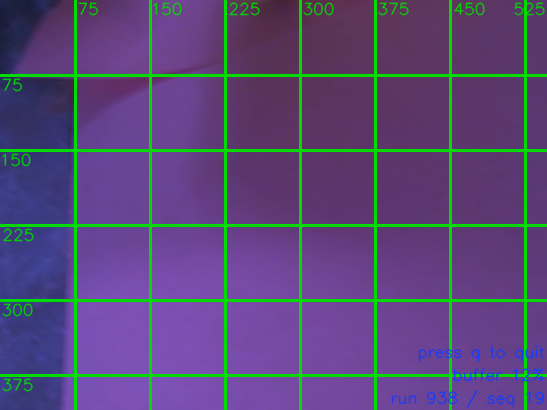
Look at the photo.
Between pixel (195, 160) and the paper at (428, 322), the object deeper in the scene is pixel (195, 160).
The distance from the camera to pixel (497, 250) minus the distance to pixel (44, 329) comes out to -4 centimeters.
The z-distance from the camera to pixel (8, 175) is 12 centimeters.
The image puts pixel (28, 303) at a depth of 11 centimeters.
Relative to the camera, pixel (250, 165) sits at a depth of 8 centimeters.
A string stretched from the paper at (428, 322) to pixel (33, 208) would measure 7 centimeters.
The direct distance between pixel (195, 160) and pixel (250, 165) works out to 1 centimeter.
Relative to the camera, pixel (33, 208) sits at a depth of 11 centimeters.
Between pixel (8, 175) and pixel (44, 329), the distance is 3 centimeters.
